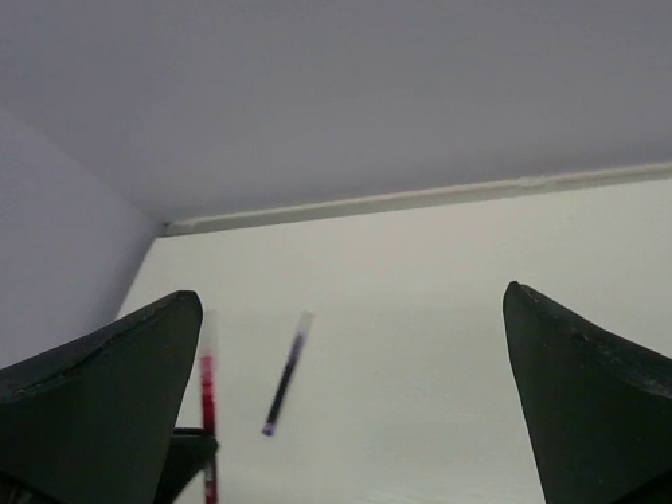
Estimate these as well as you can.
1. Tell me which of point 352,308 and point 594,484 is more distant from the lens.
The farther one is point 352,308.
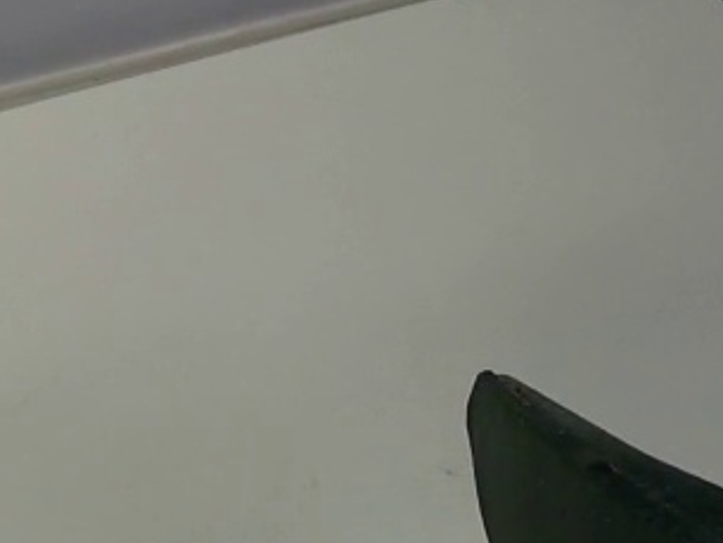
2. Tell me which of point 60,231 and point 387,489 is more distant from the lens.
The farther one is point 60,231.
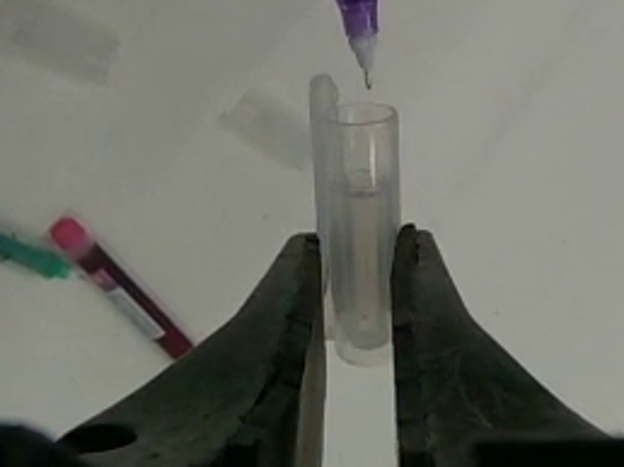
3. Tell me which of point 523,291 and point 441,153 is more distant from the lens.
The farther one is point 523,291.
